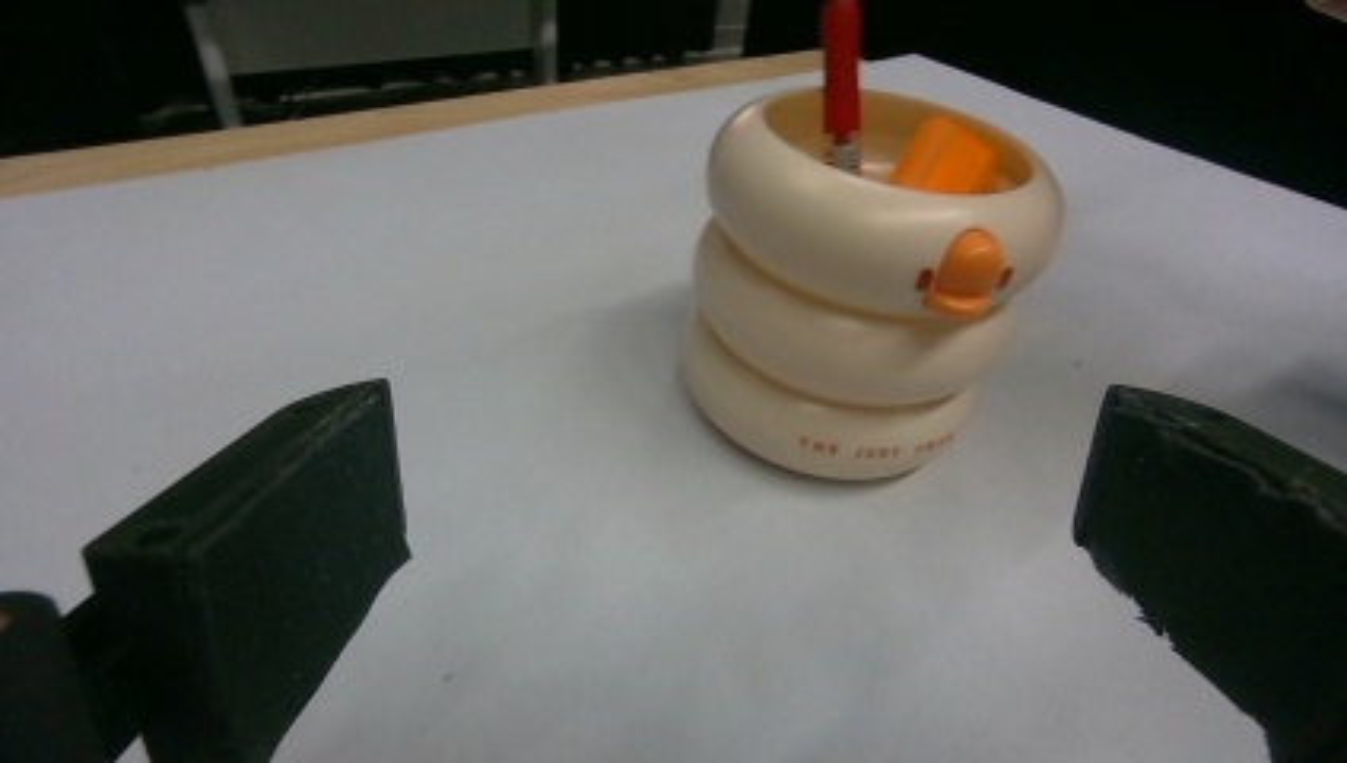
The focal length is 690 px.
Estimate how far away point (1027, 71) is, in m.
1.09
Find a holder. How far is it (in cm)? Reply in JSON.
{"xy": [865, 287], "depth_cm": 17.4}
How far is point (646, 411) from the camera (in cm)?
24.4
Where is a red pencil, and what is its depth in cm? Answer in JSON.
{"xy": [843, 77], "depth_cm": 21.5}
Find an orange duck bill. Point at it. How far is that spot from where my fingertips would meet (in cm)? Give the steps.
Where the fingertips would meet: at (732, 428), depth ≈ 11.4 cm
Orange duck bill: at (967, 268), depth ≈ 16.6 cm
Ahead = object depth − fingertip depth = 16.6 − 11.4 = 5.2 cm
Right of the fingertips ≈ 6.1 cm
Down from the fingertips ≈ -3.5 cm
Total distance = √(ahead² + right² + down²) = √(5.2² + 6.1² + (-3.5)²) = 8.7 cm
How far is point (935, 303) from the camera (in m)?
0.17
